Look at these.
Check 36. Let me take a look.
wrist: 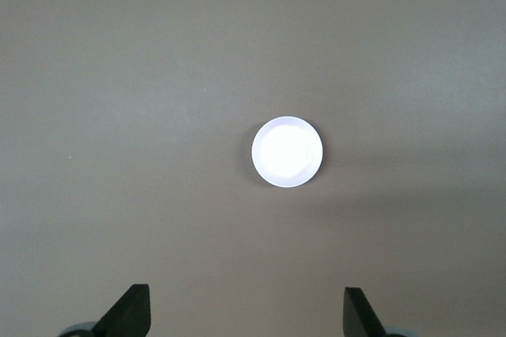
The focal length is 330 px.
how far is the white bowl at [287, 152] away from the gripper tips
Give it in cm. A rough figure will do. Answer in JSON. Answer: {"estimate_cm": 45}
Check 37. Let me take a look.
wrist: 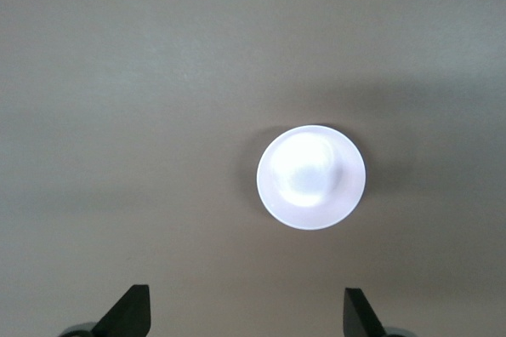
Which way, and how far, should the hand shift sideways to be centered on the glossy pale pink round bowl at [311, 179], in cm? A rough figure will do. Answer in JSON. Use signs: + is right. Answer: {"right_cm": 6}
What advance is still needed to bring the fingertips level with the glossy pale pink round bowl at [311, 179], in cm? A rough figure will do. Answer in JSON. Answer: {"estimate_cm": 23}
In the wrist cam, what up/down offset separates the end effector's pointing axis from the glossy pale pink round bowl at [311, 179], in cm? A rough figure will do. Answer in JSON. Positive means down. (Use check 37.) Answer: {"down_cm": -4}
